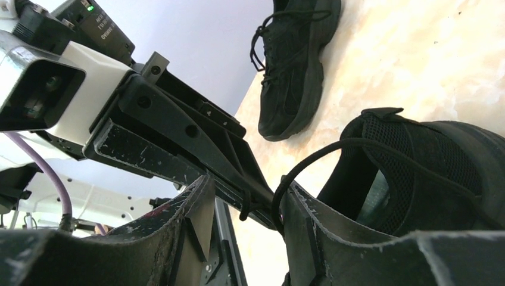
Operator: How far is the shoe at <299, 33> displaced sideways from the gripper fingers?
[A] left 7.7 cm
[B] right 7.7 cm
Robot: B
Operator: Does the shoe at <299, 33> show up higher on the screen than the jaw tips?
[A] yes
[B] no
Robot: A
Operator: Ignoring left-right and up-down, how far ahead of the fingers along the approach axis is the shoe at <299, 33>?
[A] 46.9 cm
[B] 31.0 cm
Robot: B
